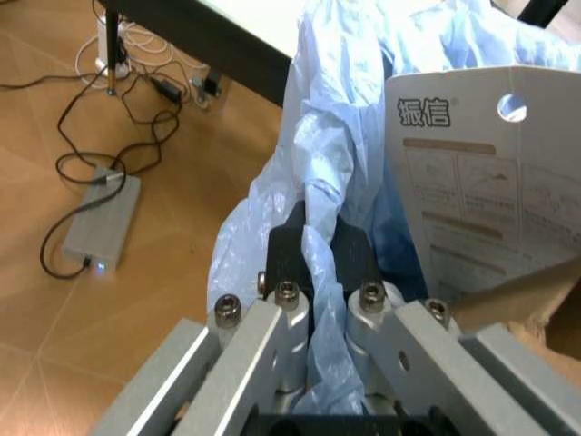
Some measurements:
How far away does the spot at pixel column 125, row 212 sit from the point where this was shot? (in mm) Approx. 899 mm.
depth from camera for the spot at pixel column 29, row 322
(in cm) Approx. 71.0 cm.
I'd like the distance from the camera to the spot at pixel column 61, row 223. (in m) Approx. 0.844 m.
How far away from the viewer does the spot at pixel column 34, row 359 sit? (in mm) Approx. 681 mm.
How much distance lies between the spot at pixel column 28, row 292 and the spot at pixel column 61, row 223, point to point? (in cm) Approx. 16.7 cm.
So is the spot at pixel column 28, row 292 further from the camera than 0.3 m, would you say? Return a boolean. True
